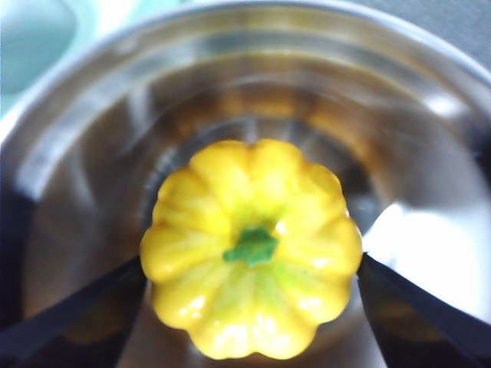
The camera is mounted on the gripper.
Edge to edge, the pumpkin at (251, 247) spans 6.5 centimeters.
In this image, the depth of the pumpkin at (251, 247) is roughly 9.7 centimeters.
